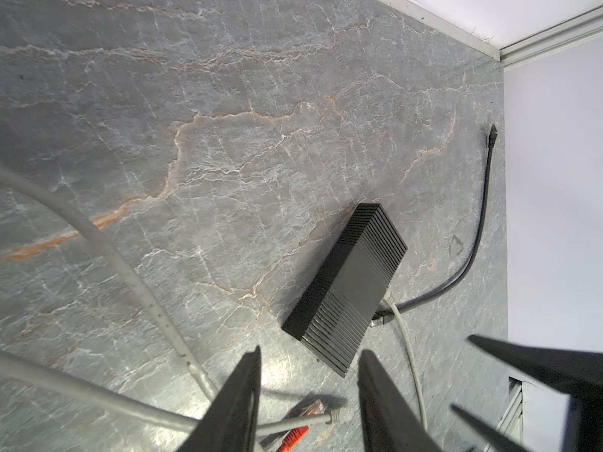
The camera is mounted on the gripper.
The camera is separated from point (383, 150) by 11.4 inches.
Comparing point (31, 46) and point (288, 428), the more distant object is point (288, 428).
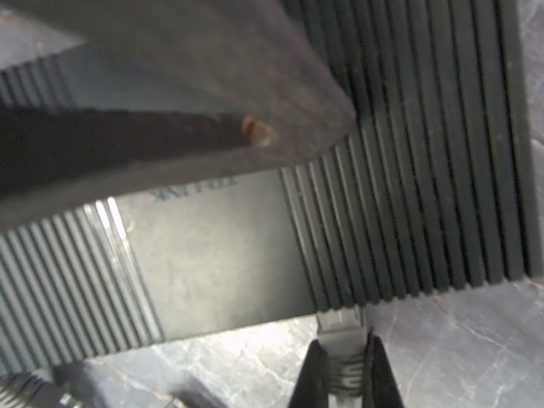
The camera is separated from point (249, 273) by 2.9 inches.
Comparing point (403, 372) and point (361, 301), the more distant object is point (403, 372).
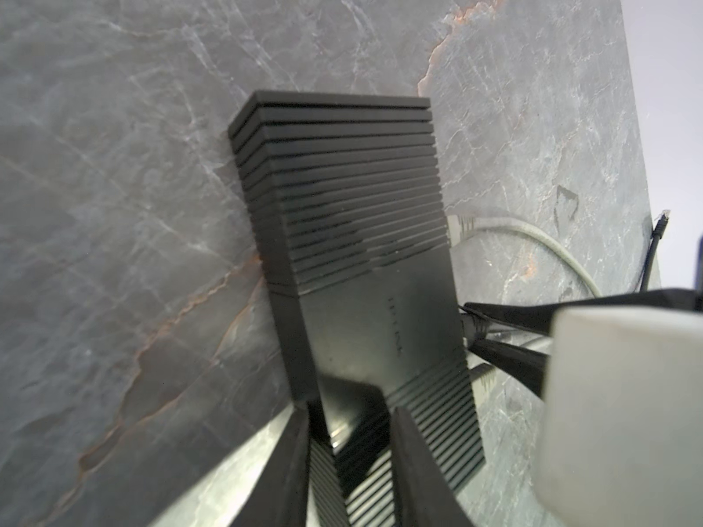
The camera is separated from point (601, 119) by 11.2 inches.
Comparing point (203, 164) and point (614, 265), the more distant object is point (614, 265).
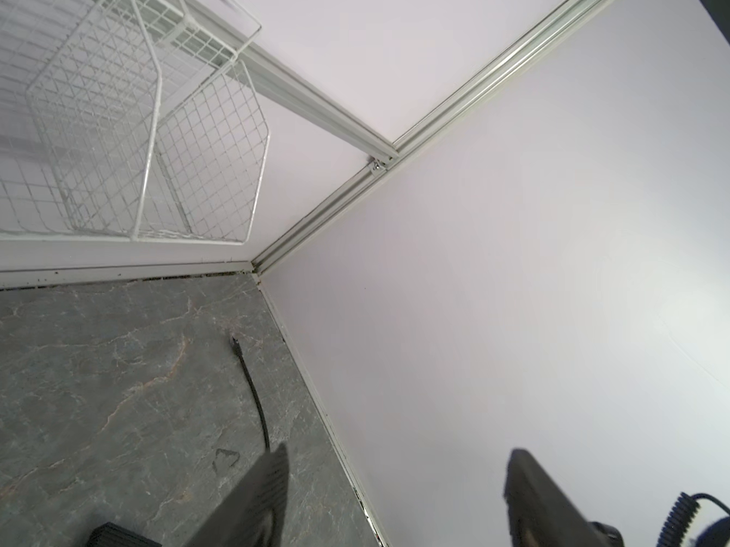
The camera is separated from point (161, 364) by 22.7 inches.
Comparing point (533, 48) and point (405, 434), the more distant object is point (405, 434).
